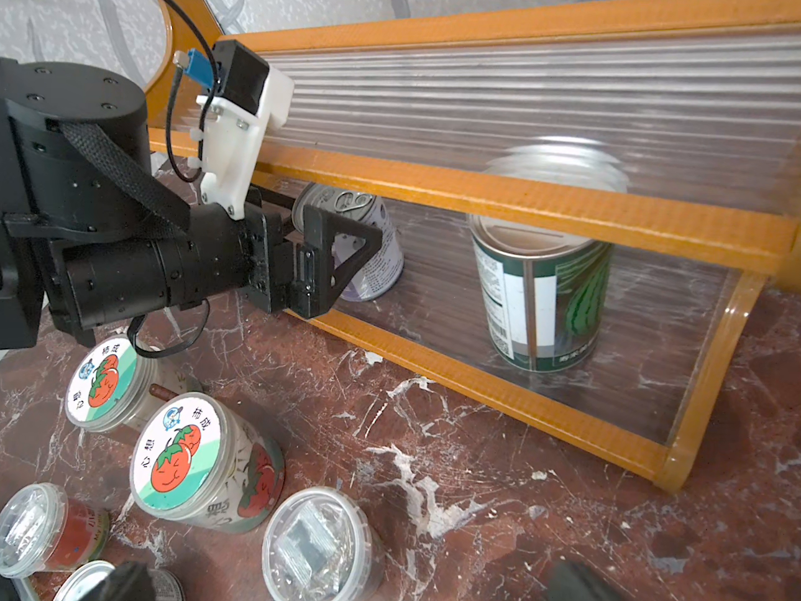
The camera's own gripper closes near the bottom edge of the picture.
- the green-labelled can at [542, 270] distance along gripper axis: 14.0 cm.
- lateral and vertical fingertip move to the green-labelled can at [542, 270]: 9.5 cm to the right and 2.3 cm up.
